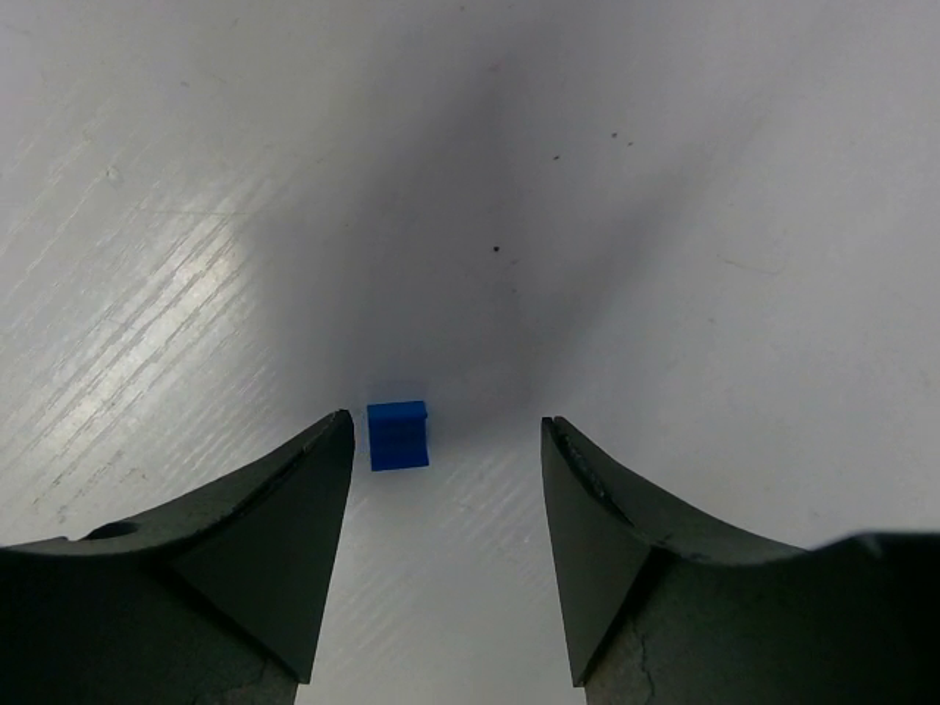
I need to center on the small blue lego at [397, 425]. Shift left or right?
left

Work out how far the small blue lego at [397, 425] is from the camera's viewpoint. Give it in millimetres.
155

